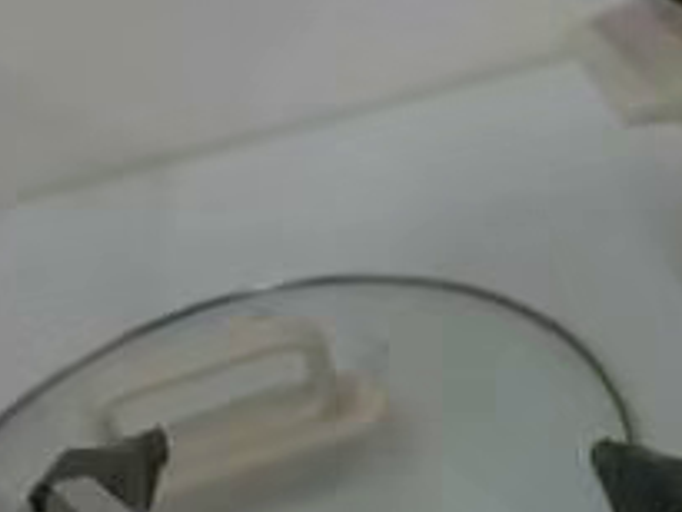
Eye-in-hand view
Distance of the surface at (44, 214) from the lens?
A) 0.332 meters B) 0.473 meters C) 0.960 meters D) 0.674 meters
D) 0.674 meters
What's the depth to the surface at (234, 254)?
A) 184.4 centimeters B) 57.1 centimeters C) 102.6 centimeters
B) 57.1 centimeters
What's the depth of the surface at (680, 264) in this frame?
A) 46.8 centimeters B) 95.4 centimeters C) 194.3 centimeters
A) 46.8 centimeters
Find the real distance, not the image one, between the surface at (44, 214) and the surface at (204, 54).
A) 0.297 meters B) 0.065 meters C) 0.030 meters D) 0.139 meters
D) 0.139 meters
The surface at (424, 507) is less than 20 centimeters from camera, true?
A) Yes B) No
B) No
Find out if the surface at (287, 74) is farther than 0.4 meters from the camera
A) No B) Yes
B) Yes
